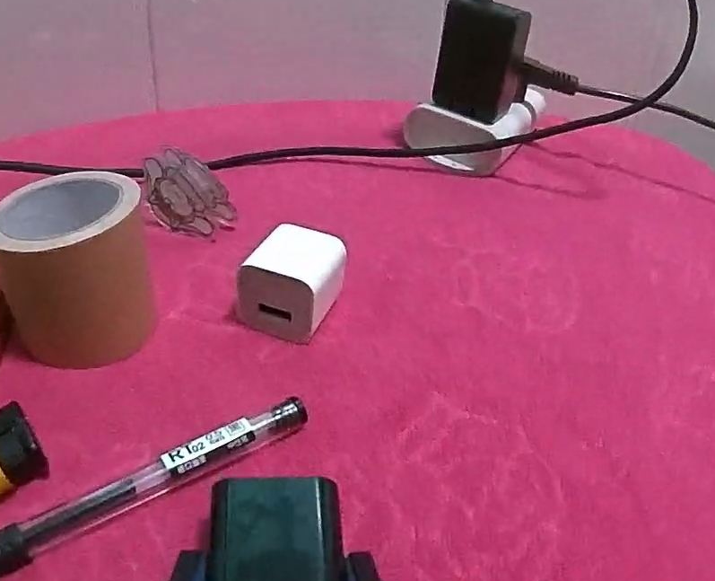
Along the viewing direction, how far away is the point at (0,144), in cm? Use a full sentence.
The z-distance from the camera to the point at (0,144) is 30.9 centimeters.

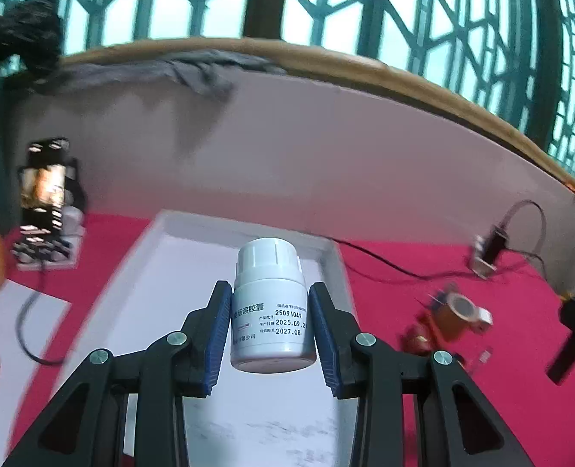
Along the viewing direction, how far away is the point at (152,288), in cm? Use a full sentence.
The z-distance from the camera to the point at (152,288) is 28.2 centimeters.

